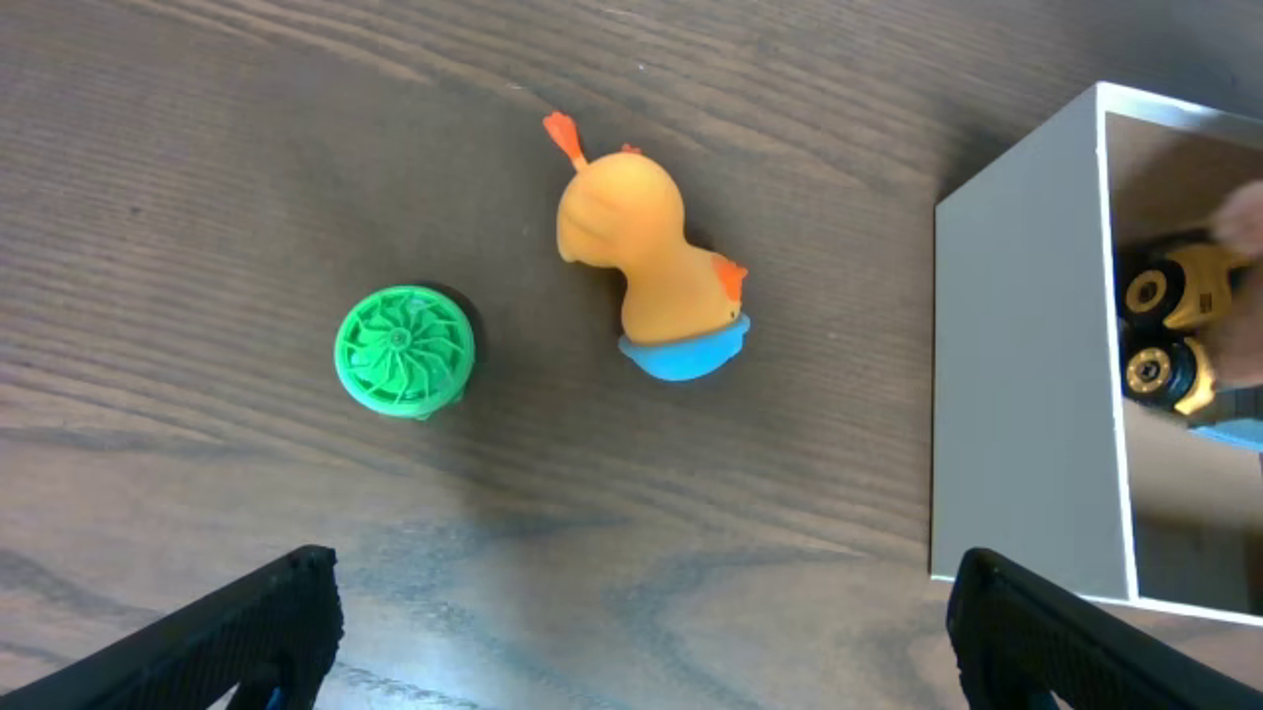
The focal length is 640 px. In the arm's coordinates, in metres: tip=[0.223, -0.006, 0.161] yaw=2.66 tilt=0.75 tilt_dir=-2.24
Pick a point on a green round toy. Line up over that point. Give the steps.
Green round toy: at (405, 334)
Going straight down, the gripper lands at: (555, 552)
Error right in the picture ≈ -0.062 m
Error up in the picture ≈ 0.079 m
Picture right, in the arm's axes = (cos(yaw), sin(yaw)) = (cos(2.66), sin(2.66)) = (-0.886, 0.463)
Picture up, in the arm's axes = (-sin(yaw), cos(yaw)) = (-0.463, -0.886)
Move = error right × picture right + error up × picture up = -0.062 × (-0.886, 0.463) + 0.079 × (-0.463, -0.886) = (0.018, -0.099) m
Target = tip + move = (0.223, -0.006) + (0.018, -0.099) = (0.241, -0.105) m
Length of the move = √(0.018² + (-0.099)²) = 0.101 m
Lined up before moving (within 0.02 m)? 0.101 ≥ 0.02, so no
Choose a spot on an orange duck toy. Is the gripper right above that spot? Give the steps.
Orange duck toy: at (620, 213)
Going straight down, the gripper lands at: (555, 552)
Error right in the picture ≈ 0.016 m
Error up in the picture ≈ 0.128 m
Picture right, in the arm's axes = (cos(yaw), sin(yaw)) = (cos(2.66), sin(2.66)) = (-0.886, 0.463)
Picture up, in the arm's axes = (-sin(yaw), cos(yaw)) = (-0.463, -0.886)
Move = error right × picture right + error up × picture up = 0.016 × (-0.886, 0.463) + 0.128 × (-0.463, -0.886) = (-0.073, -0.106) m
Target = tip + move = (0.223, -0.006) + (-0.073, -0.106) = (0.150, -0.112) m
Length of the move = √((-0.073)² + (-0.106)²) = 0.129 m
Lined up (within 0.02 m)? 0.129 ≥ 0.02, so no
